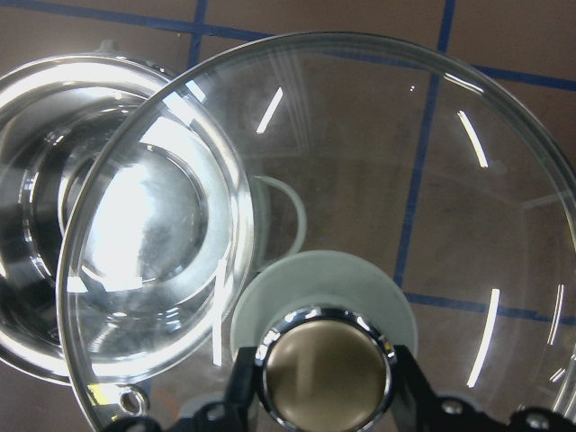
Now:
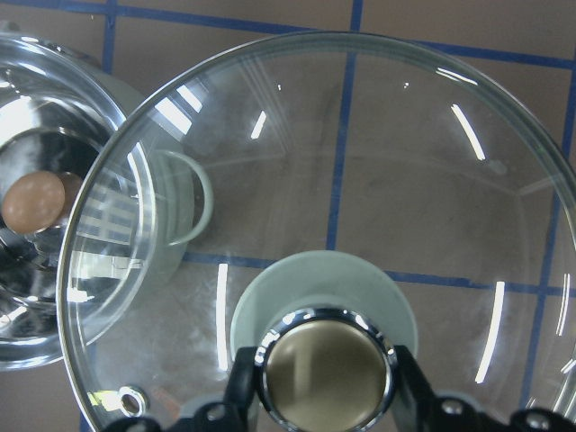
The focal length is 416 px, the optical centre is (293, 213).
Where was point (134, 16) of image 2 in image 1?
[220, 36]
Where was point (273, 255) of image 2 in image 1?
hidden
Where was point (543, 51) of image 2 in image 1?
out of view
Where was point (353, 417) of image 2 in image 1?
moved
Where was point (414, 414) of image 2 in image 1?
on the gripper
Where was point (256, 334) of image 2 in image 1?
moved
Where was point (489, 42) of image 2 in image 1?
[574, 74]
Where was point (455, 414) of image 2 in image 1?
on the gripper
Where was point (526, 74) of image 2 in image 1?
out of view
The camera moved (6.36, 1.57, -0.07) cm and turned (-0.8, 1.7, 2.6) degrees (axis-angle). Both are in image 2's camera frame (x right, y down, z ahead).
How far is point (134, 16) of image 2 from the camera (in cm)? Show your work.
Match in image 1: (220, 36)
Lens distortion: small
With the camera's turn undone = (220, 36) rotated by (0.8, -1.7, -2.6) degrees = (199, 32)
Disparity in x = 199 - 134 = 65 px
Pixels from centre = 199 - 293 = -94 px
Depth = (focal length × move right - pixels from centre × move ahead) / disparity = (416 × 6.36 - (-94) × (-0.07)) / 65 = (2645.76 - 6.58) / 65 = 2639.18 / 65 = 40.6 cm
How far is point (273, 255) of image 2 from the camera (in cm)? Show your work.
Match in image 1: hidden, so can't triangulate
Estimated depth ≈ 40.7 cm
